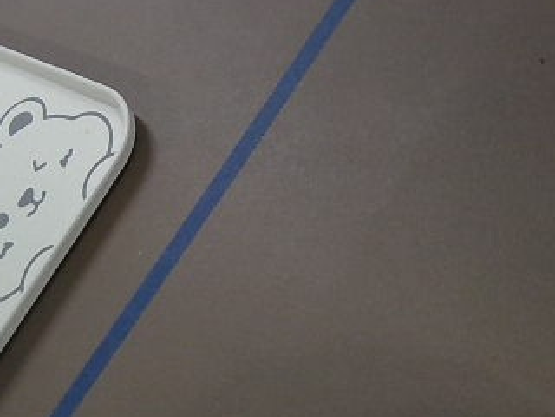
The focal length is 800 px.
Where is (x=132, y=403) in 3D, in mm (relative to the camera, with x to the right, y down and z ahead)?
(-61, 83, 336)

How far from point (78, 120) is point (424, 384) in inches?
9.34

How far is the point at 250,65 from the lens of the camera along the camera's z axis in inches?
15.54

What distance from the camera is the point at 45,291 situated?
384 millimetres

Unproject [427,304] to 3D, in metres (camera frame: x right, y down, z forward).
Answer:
(0.056, 0.036, 0.302)

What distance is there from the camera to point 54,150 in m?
0.424

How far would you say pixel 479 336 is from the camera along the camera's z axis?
29.0cm

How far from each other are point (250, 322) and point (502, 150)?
121 mm

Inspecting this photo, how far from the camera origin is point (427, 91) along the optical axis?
0.345 m

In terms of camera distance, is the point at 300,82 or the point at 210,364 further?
the point at 300,82

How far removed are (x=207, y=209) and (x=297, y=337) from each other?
8.0cm

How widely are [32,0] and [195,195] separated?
214mm

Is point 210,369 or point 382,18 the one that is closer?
point 210,369

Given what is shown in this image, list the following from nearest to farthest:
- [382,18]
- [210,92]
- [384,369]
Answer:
[384,369]
[382,18]
[210,92]

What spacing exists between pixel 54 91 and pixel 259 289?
0.626 ft

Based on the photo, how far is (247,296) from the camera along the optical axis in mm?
336

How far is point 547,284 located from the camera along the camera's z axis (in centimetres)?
28.9

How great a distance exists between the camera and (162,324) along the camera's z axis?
34.8 centimetres

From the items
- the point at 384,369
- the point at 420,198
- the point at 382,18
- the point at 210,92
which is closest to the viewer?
the point at 384,369

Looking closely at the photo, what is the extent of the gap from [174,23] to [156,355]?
0.614ft

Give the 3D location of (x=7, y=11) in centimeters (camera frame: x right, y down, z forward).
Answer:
(-17.4, -12.7, 50.5)

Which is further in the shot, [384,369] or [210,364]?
[210,364]

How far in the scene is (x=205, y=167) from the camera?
1.237ft
